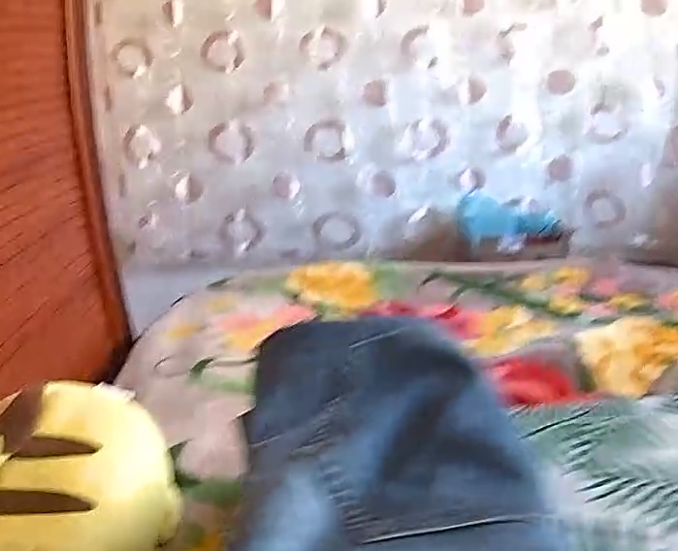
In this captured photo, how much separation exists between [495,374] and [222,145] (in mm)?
1269

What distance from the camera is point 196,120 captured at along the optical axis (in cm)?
182.2

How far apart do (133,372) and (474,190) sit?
1.269 meters

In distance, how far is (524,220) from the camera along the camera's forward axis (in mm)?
1801

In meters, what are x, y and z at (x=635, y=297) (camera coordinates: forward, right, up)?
(1.136, 0.602, -0.023)

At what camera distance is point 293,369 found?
13.21 inches

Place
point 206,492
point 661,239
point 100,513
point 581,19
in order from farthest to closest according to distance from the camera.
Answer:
point 661,239 > point 581,19 > point 206,492 > point 100,513

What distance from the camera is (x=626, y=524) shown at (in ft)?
0.886

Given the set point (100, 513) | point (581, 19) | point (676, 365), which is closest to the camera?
point (100, 513)

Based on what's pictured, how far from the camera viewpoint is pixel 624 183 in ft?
5.892

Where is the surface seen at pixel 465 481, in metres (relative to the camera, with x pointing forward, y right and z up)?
(0.259, 0.057, -0.093)

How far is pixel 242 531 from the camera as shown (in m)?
0.244

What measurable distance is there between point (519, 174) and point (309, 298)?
98.1 cm

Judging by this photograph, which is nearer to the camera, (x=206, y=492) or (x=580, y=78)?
(x=206, y=492)

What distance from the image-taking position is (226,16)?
1700 mm

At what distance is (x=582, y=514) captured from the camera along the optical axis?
281 mm

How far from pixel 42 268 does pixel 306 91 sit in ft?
3.712

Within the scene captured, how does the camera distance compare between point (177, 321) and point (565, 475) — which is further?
point (177, 321)

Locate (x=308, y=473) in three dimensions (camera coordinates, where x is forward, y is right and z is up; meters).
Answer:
(0.271, -0.015, -0.091)

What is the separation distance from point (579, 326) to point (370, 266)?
475mm

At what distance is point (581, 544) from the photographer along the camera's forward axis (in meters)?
0.261

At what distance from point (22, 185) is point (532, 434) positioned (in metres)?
0.775
